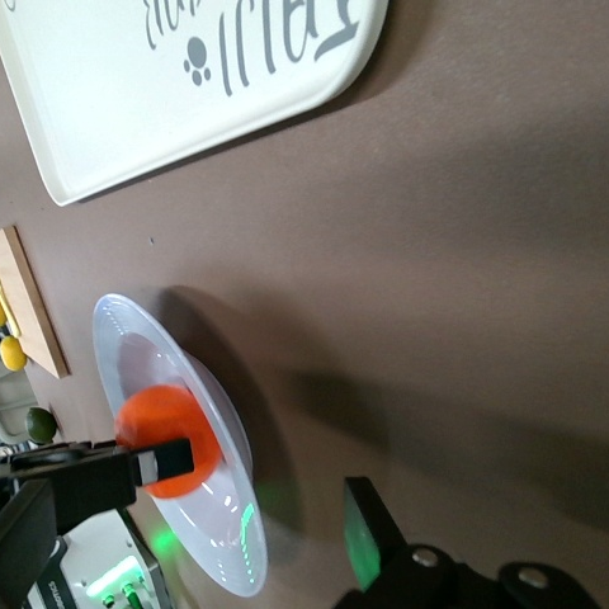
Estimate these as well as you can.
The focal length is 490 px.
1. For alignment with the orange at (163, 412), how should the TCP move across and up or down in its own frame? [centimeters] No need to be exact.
3 centimeters to the left / 2 centimeters down
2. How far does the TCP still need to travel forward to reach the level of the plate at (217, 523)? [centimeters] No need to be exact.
17 centimeters
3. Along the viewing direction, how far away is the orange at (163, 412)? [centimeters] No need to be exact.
30 centimeters
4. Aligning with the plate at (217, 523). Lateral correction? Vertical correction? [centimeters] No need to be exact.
0 centimeters to the right / 11 centimeters down
